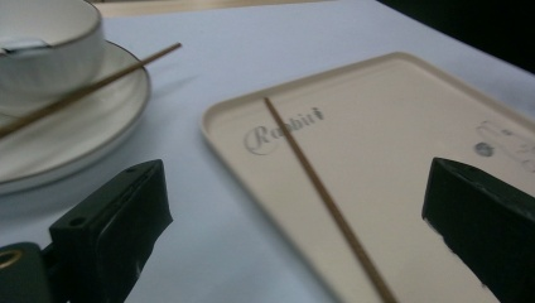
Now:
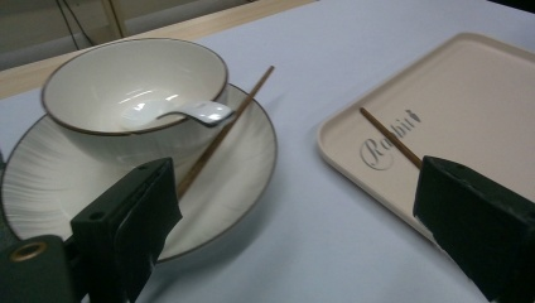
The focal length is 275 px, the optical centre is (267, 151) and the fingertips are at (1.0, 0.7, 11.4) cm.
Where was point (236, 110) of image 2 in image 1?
[118, 72]
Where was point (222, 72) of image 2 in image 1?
[93, 18]
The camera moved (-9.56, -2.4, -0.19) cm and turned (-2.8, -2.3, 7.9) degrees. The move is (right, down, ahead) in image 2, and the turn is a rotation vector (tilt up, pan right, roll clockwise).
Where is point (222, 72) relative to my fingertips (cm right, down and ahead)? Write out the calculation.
Same point in image 1: (93, 18)
Lens distortion: small
Without the rotation = (93, 18) rotated by (2.8, 2.3, -7.9) degrees = (87, 29)
Disparity in x = 87 - 222 = -135 px
Pixels from centre = 87 - 267 = -180 px
Depth = (focal length · move right - pixels from centre · move ahead) / disparity = (275 · (-9.56) - (-180) · (-0.19)) / (-135) = (-2629 - 34.2) / (-135) = -2663.2 / (-135) = 19.7 cm
Right of the camera = (x - centre x) · depth / focal length = (222 - 267) · 19.7 / 275 = -3.2 cm
Down from the camera = (y - centre y) · depth / focal length = (72 - 151) · 19.7 / 275 = -5.7 cm
Offset = (right, down, depth) - fingertips = (-3.2, -5.7, 19.7) - (1.0, 0.7, 11.4) = (-4.2, -6.4, 8.3) cm
Between the fingers? no
